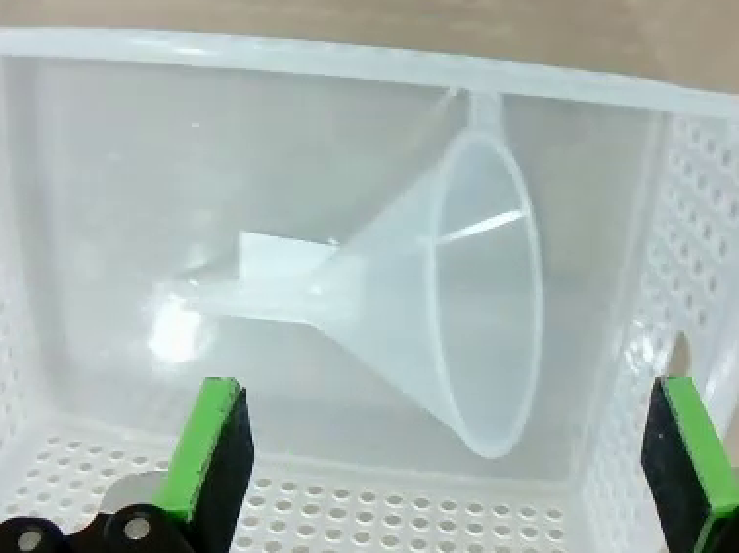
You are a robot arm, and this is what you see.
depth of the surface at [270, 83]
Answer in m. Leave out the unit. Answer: 0.25
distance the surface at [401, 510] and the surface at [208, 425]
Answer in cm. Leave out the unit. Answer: 20
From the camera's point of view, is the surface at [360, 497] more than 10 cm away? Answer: yes
